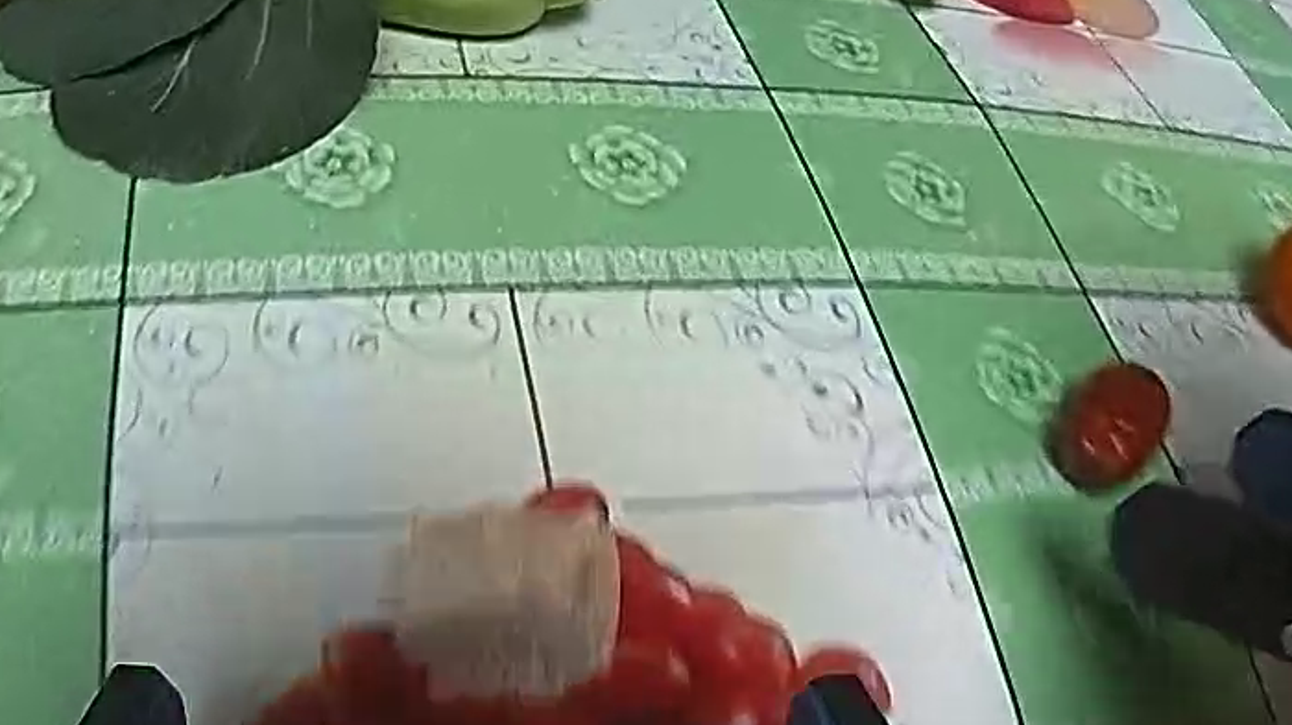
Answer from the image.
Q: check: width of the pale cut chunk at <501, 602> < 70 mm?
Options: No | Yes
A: Yes
